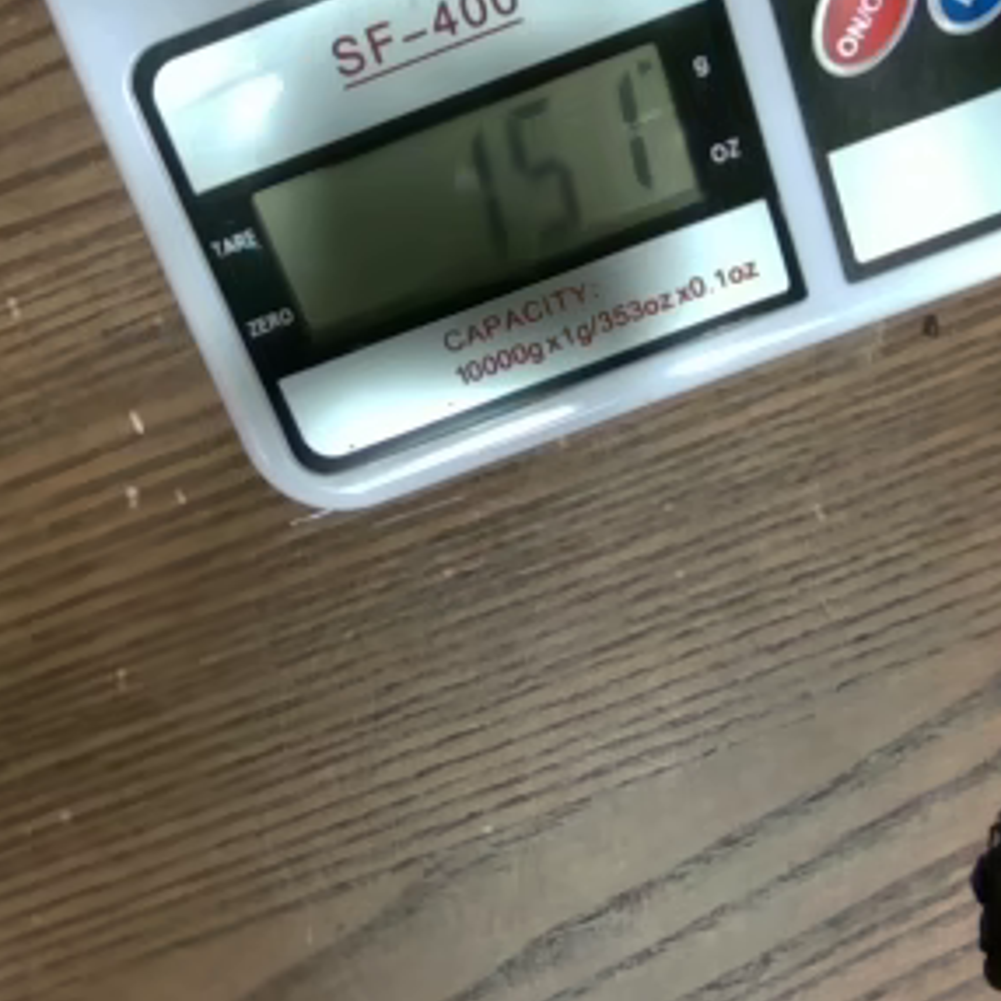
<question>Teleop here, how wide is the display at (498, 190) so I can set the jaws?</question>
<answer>Around 21 millimeters, I'd say.</answer>
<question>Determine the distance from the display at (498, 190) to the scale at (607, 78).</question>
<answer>Best guess: 18 millimeters.</answer>
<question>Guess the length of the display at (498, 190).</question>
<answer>Roughly 51 millimeters at its longest.</answer>
